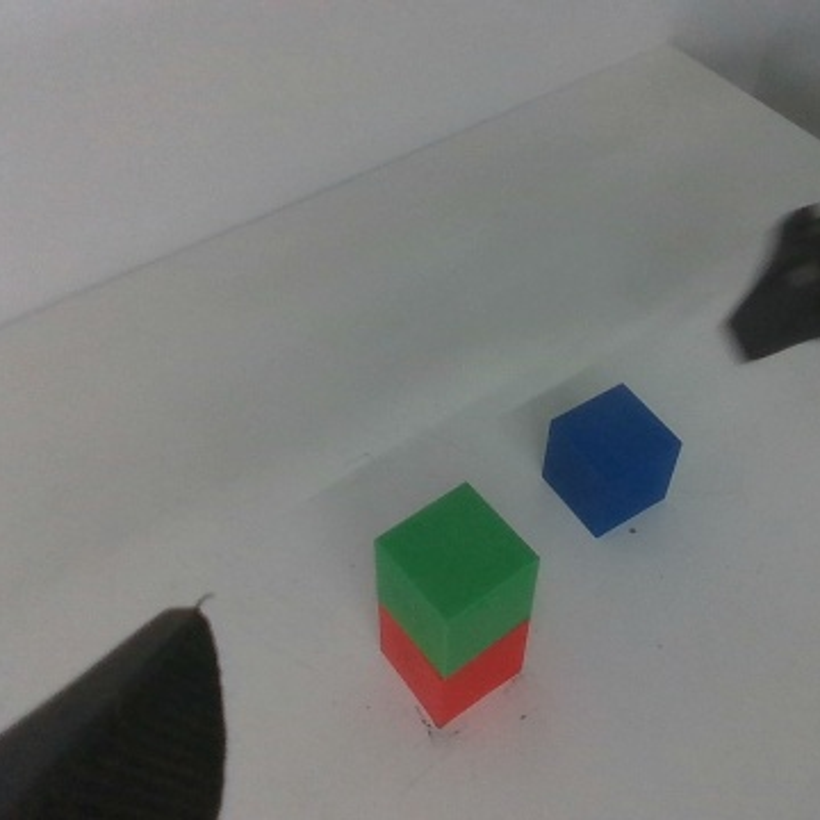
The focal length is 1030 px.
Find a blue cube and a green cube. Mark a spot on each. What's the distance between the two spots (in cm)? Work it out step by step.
Blue cube: at (616, 447), depth ≈ 52.7 cm
Green cube: at (458, 561), depth ≈ 41.6 cm
Gap in the image plane ≈ 8.6 cm
Depth gap = 52.7 − 41.6 = 11.1 cm
Distance = √(gap in the image plane² + depth gap²) = √(8.6² + 11.1²) = 14.0 cm
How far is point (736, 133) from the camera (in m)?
0.787
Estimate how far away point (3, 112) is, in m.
0.546
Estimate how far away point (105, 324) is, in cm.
63.9
